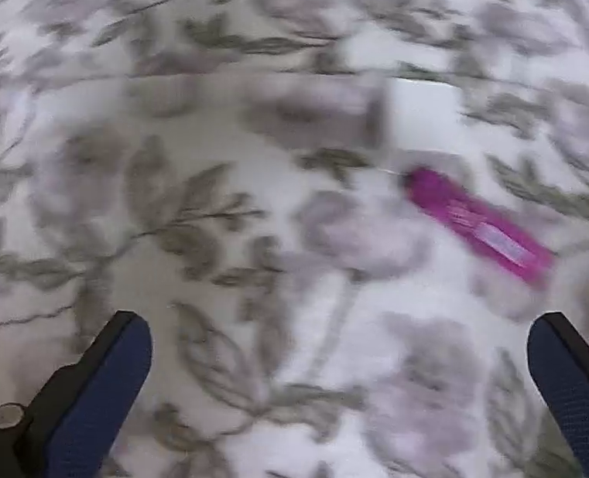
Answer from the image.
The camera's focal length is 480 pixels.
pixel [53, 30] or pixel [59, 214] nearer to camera pixel [59, 214]
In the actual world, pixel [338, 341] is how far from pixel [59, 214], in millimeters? roughly 160 mm
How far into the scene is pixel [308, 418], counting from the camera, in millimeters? roughly 206 mm
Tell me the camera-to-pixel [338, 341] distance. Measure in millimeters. roughly 217 mm
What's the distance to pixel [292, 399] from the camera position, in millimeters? roughly 209 mm
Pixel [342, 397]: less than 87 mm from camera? no
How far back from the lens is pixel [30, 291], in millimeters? roughly 223 mm
